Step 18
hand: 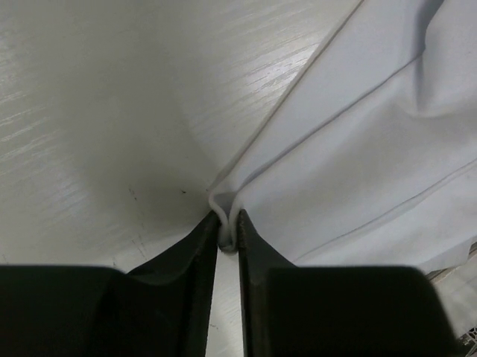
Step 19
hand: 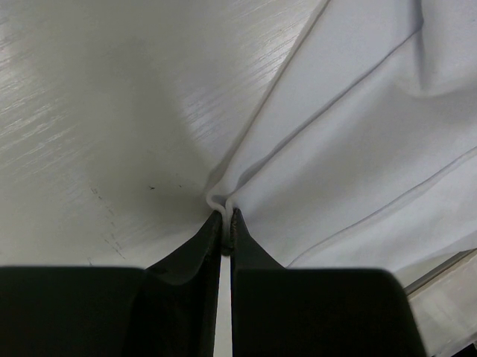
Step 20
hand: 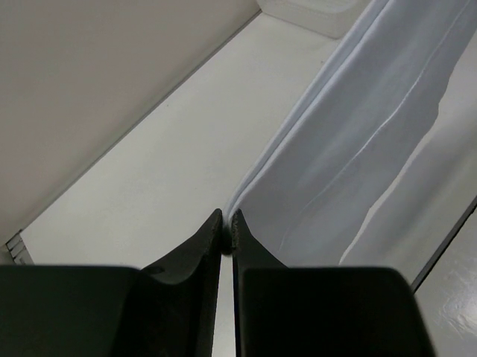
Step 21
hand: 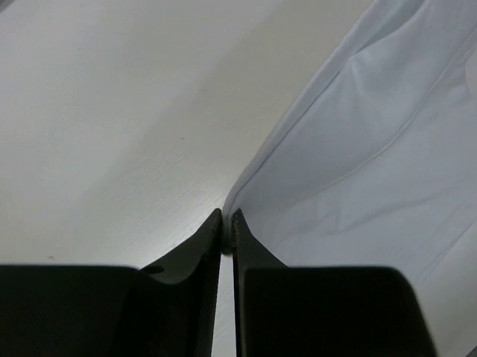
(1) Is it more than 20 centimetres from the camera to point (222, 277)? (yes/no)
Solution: Yes
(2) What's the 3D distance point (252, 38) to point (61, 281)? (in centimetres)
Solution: Roughly 38.2 centimetres
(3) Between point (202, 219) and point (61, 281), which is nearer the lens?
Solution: Point (61, 281)
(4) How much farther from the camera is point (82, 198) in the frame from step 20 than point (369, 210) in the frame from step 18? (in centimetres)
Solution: 50.2 centimetres
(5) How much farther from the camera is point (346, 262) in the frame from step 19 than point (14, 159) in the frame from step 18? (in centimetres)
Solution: 12.6 centimetres
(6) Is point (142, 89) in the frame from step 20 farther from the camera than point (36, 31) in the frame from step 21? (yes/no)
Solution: Yes
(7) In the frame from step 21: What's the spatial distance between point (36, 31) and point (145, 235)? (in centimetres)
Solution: Roughly 30.0 centimetres
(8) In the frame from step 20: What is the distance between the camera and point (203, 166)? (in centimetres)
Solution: Roughly 65.2 centimetres
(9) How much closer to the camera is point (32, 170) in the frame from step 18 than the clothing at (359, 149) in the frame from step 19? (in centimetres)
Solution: 5.4 centimetres
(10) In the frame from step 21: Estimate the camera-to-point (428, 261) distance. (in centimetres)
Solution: Roughly 33.4 centimetres
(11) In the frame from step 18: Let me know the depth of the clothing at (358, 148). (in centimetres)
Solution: Roughly 16.6 centimetres
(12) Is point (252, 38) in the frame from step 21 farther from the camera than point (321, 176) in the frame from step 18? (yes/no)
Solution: Yes
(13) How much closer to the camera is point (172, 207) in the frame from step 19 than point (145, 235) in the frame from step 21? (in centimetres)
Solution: 21.5 centimetres
